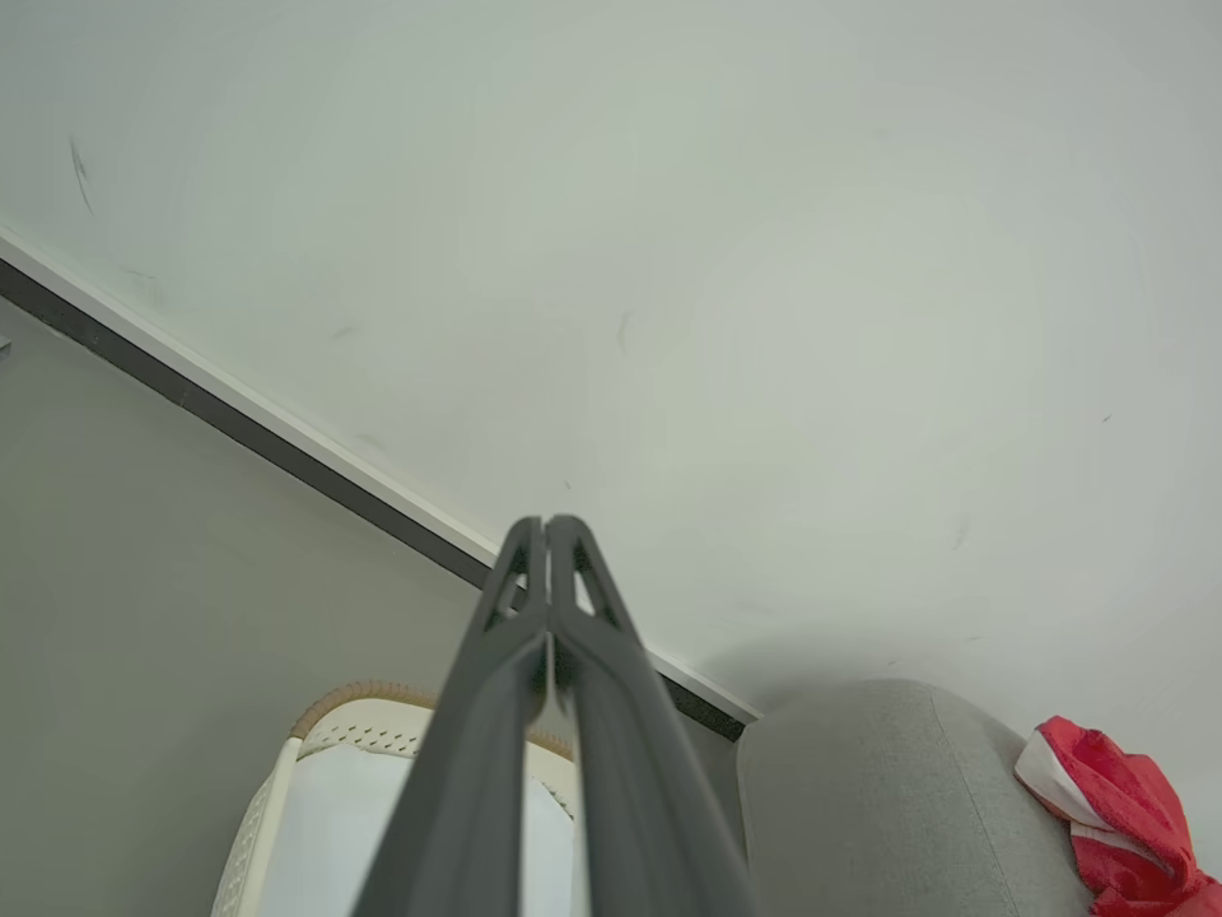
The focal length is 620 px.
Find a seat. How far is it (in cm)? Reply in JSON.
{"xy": [864, 789], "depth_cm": 58.7}
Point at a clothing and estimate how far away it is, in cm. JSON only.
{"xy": [1116, 817], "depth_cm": 49.2}
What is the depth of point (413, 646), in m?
0.687
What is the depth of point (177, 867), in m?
0.438
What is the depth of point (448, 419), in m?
0.668
